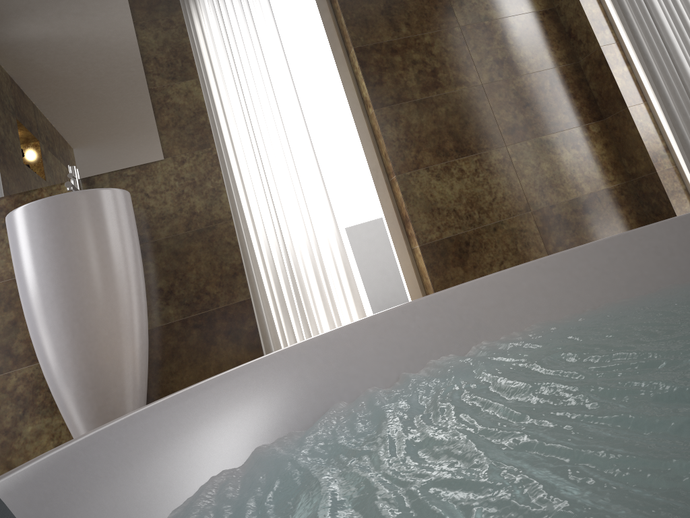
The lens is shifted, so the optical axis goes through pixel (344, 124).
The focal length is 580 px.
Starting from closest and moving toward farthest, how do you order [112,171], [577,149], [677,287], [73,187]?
1. [677,287]
2. [73,187]
3. [112,171]
4. [577,149]

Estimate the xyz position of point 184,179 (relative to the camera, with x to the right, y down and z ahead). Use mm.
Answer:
(-737, 252, 2682)

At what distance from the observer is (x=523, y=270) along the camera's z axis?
4.67ft

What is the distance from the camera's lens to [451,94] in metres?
3.10

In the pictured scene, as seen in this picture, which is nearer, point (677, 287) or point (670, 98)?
point (677, 287)

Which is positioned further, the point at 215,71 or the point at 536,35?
the point at 536,35

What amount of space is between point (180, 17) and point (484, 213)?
1.82 metres

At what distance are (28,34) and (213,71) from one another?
87 centimetres

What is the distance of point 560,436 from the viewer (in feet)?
1.96

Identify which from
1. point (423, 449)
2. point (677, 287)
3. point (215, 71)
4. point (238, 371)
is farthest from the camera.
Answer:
point (215, 71)

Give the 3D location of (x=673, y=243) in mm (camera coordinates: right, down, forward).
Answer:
(763, 276, 1352)

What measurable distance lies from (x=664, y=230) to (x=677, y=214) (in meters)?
1.78

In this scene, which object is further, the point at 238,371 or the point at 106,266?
the point at 106,266

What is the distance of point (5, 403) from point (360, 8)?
239 centimetres

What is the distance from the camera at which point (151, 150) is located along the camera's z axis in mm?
2688

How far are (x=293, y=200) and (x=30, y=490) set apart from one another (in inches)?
81.8

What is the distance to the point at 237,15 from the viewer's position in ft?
9.82

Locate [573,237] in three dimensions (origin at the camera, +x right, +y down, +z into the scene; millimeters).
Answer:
(1168, 576, 2973)

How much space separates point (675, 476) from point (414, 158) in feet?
8.18

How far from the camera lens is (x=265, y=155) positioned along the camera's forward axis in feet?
9.02

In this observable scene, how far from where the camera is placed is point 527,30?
3324mm

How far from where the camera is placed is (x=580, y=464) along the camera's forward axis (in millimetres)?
525

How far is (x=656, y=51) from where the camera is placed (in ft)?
8.95
